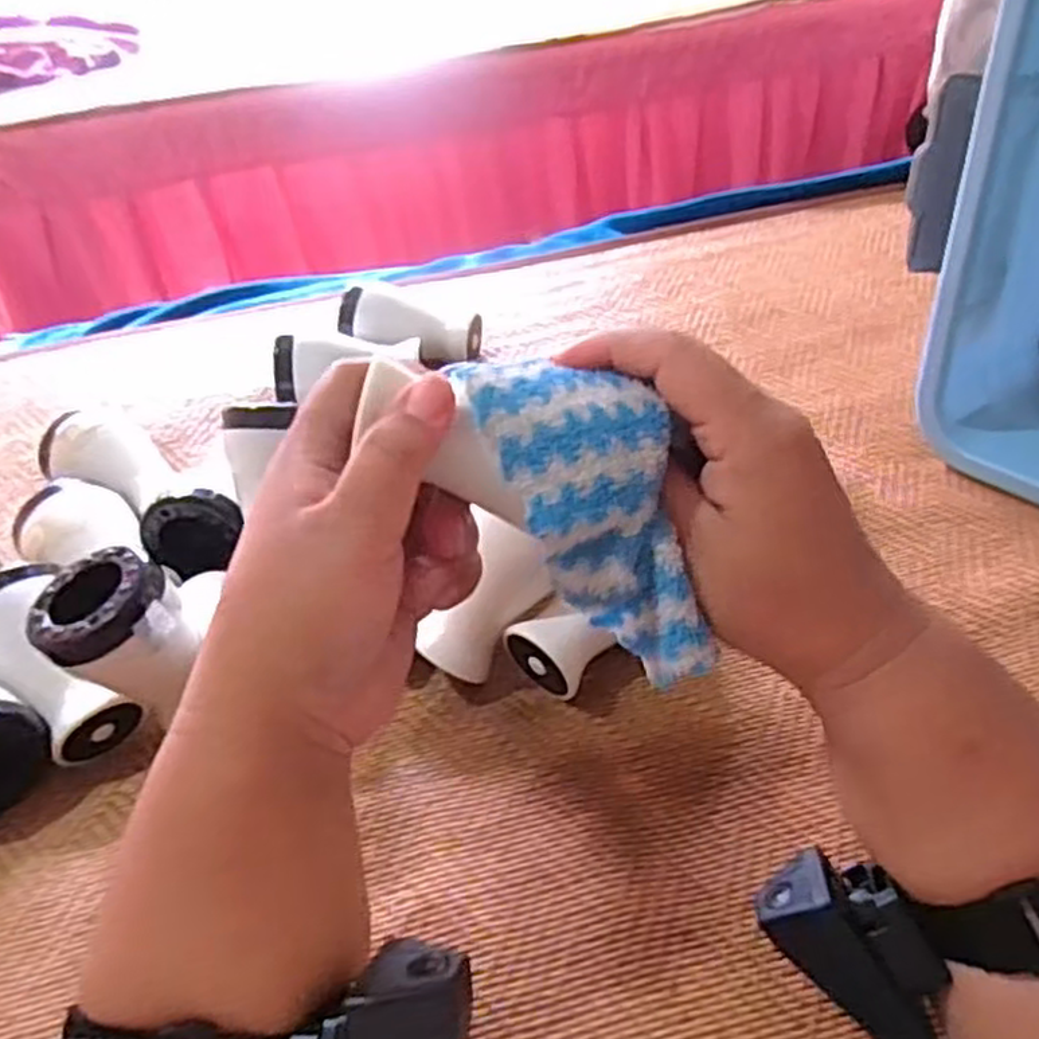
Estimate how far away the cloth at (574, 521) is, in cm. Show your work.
Opposite edges: (514, 362), (704, 673)
Actual size ≈ 12.1 cm
Apparent size = √((704 − 514)² + (673 − 362)²) = 364 px
Focal length ≈ 920 px
Distance = focal length × actual size ÷ apparent size = 920 × 12.1 ÷ 364 = 30.6 cm
